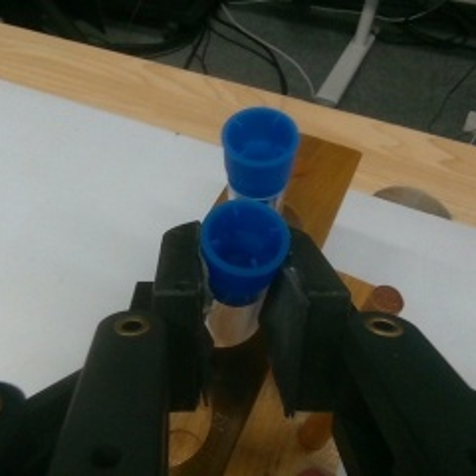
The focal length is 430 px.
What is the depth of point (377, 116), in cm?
127.4
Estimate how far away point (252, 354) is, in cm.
8.7
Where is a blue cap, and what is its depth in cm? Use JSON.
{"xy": [244, 229], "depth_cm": 7.1}
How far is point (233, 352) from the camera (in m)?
0.09
